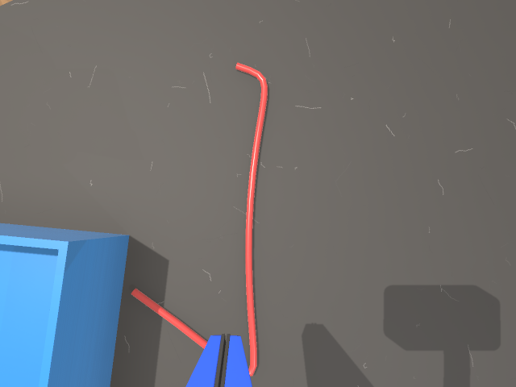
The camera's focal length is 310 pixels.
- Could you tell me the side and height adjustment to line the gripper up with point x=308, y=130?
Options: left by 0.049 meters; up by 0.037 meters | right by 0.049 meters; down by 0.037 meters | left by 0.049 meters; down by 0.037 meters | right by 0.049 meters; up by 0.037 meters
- right by 0.049 meters; up by 0.037 meters
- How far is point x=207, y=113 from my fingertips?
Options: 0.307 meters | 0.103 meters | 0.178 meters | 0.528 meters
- 0.178 meters
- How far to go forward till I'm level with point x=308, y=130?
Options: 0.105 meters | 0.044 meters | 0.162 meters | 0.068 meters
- 0.162 meters
